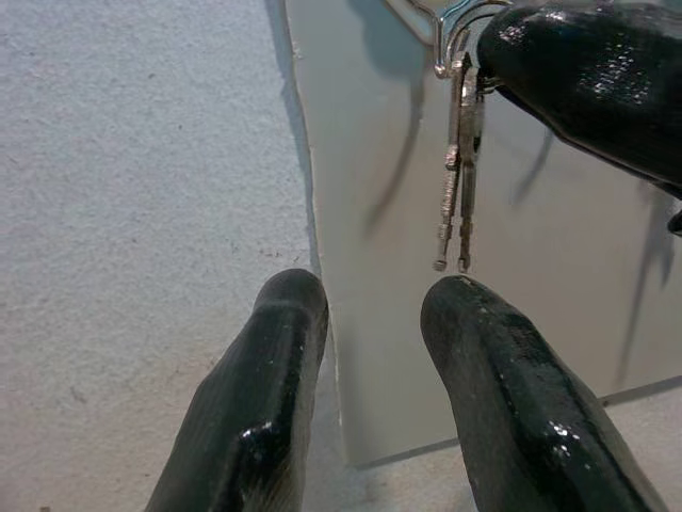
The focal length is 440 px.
**Question:** Tell which is farther away: pixel (662,473) or pixel (201,275). Reply in plain English.
**Answer:** Pixel (662,473) lies farther out.

**Question:** Tell me the distance between the camera and pixel (477,108). I need it in centimeters. Reply in plain English.
**Answer:** Roughly 11.3 cm from the viewpoint.

**Question:** Find the real distance, not the image one, between pixel (201,275) and pixel (662,473). I need it in centimeters. Reply in plain English.
**Answer:** Somewhere around 28.2 cm.

**Question:** Depth reading at pixel (398,134) (centimeters)? Reply in plain English.
**Answer:** That's 16.1 cm.

**Question:** Give an estimate of the distance between pixel (413,157) and pixel (86,366). I need it in centimeters. Reply in plain English.
**Answer:** About 14.5 cm.

**Question:** Between pixel (96,467) and pixel (398,134), how far is it (centimeters)? Reply in plain English.
**Answer:** About 17.6 cm apart.

